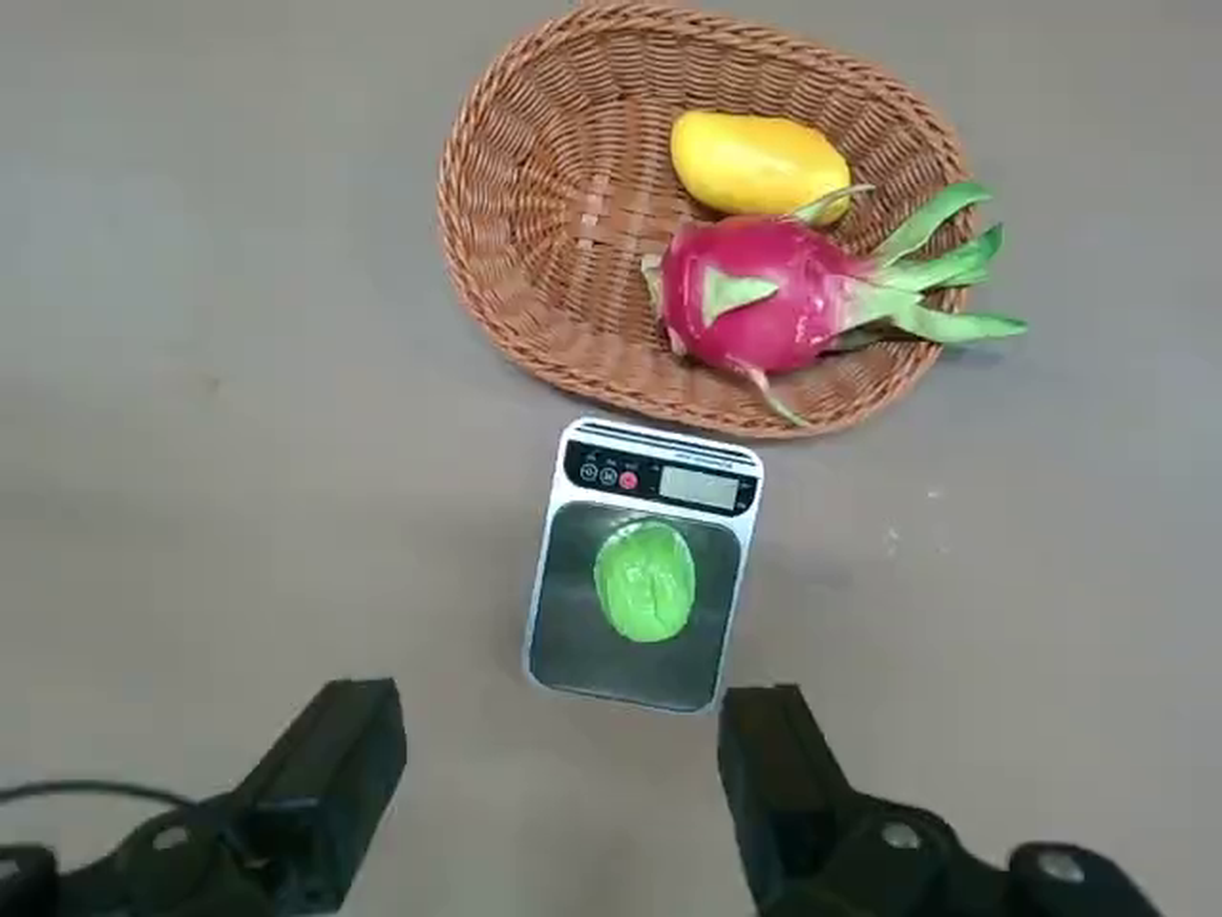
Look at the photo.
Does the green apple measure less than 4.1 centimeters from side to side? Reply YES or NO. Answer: NO.
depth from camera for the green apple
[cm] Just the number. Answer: 45.5
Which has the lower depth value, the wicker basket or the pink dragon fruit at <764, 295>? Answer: pink dragon fruit
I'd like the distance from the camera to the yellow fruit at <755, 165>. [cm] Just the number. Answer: 45.7
